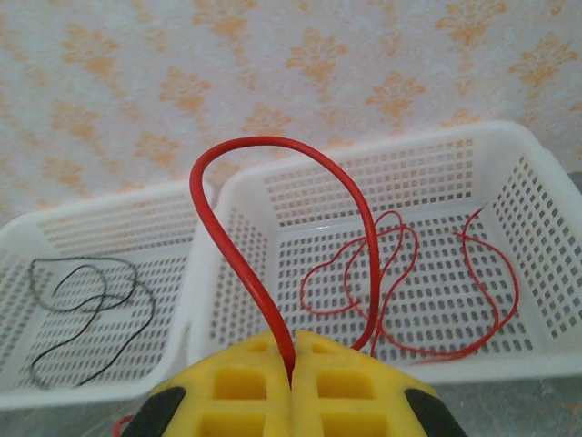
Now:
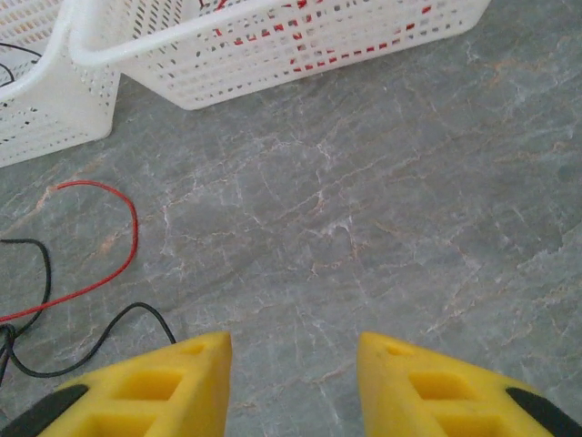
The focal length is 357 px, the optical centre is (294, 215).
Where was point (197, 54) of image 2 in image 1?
hidden
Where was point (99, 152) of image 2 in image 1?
hidden
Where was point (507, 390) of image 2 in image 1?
on the gripper
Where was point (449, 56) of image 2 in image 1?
[522, 382]
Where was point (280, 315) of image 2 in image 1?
out of view
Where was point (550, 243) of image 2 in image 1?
out of view
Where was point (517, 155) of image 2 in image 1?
out of view
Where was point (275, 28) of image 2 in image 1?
hidden
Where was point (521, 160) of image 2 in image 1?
out of view
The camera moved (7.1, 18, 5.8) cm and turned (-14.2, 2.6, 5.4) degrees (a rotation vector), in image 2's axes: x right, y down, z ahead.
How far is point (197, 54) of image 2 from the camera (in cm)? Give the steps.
Same point in image 1: hidden, so can't triangulate
Estimated depth ≈ 26.1 cm
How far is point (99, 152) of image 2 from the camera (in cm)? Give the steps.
Same point in image 1: hidden, so can't triangulate
Estimated depth ≈ 36.8 cm
